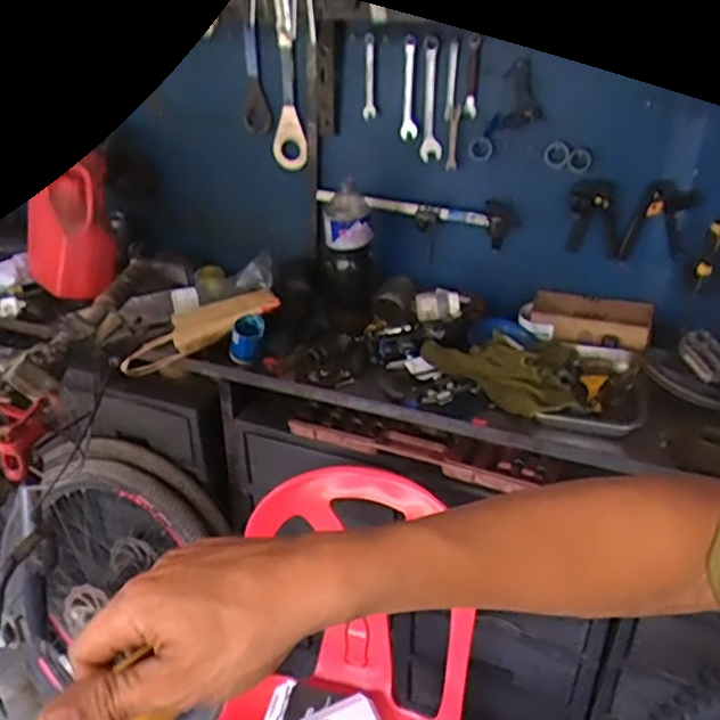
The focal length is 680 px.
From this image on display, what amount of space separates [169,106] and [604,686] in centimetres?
146.6

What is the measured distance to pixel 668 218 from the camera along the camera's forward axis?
1228mm

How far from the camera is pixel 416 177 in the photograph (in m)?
1.344

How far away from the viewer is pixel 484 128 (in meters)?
1.230

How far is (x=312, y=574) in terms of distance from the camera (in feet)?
1.030

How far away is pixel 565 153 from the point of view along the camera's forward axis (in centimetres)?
121.1

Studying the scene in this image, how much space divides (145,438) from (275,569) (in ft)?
3.864

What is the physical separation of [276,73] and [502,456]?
0.866 m

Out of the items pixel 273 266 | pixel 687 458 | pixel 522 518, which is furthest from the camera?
pixel 273 266

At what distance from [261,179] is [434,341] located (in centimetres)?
55.6

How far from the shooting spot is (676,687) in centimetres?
113.2

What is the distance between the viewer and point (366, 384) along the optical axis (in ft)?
3.870

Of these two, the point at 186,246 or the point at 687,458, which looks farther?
the point at 186,246

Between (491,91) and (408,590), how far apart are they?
3.540ft

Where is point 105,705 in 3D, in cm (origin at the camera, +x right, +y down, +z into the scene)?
(-11.4, 15.5, 30.3)

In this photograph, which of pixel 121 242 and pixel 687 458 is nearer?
pixel 687 458

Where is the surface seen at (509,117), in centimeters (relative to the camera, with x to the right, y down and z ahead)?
(26.7, -43.1, 120.1)

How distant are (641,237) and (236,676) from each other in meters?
1.181

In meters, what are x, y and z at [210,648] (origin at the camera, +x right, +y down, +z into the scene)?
(-0.067, 0.130, 0.304)

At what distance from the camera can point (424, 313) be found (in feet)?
4.252

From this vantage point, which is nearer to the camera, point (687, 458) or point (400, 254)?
point (687, 458)

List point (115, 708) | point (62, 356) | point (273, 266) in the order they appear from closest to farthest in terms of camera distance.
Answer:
1. point (115, 708)
2. point (62, 356)
3. point (273, 266)

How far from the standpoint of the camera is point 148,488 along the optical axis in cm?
134.3
